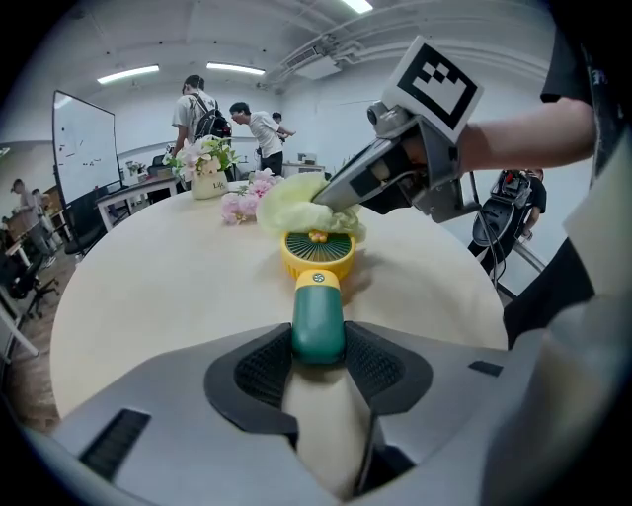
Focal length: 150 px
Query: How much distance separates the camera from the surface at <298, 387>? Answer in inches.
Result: Close to 3.1 inches.
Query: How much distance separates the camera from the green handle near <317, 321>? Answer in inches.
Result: Close to 3.8 inches.
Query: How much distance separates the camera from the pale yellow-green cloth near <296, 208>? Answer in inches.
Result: Close to 6.1 inches.
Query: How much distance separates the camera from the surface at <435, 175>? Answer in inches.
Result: Close to 3.7 inches.
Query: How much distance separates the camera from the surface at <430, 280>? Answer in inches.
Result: Close to 7.1 inches.
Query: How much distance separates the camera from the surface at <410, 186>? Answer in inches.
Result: Close to 5.3 inches.
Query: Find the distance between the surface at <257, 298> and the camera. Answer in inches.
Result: 5.3 inches.
